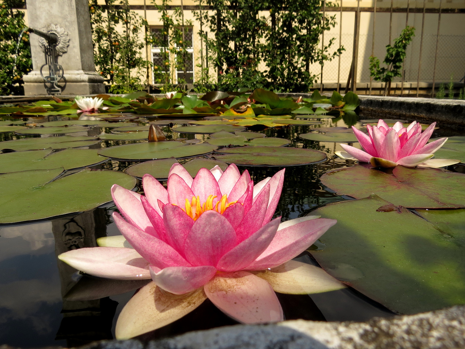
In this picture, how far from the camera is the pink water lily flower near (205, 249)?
19.2 cm
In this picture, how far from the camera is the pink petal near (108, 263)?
19.7 cm
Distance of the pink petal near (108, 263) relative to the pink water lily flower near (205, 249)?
4.7 cm
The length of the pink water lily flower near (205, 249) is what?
13.1 cm
